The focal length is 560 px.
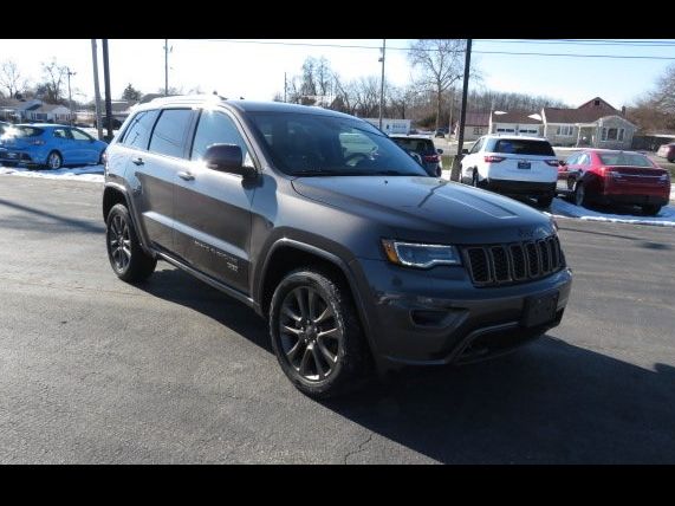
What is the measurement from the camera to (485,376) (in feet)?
13.0

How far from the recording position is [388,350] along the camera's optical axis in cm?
305

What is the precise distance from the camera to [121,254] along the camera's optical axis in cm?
584

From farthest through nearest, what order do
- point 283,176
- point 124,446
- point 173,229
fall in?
point 173,229 → point 283,176 → point 124,446

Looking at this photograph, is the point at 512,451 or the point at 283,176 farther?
the point at 283,176

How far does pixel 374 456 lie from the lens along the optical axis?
9.62 ft

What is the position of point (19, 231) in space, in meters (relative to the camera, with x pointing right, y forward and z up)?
(-4.80, 8.32, 0.33)

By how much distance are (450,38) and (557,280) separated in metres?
1.97

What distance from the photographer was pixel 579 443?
312cm

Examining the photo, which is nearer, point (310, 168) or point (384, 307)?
point (384, 307)

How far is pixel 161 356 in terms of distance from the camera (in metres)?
4.06

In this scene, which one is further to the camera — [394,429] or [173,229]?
[173,229]

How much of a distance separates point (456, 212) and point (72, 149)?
62.9 ft

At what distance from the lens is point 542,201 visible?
541 inches

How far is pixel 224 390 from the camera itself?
358cm

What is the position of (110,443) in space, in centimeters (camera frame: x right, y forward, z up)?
(-119, 289, -100)

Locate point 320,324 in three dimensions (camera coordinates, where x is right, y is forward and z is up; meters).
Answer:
(-0.10, 3.41, -0.44)

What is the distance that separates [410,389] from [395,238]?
47.9 inches

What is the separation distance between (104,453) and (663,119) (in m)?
82.9

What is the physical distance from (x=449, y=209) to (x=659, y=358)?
2.42 metres

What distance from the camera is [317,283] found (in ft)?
10.9

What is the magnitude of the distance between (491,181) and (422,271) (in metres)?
10.3

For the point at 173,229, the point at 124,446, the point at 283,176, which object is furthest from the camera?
the point at 173,229
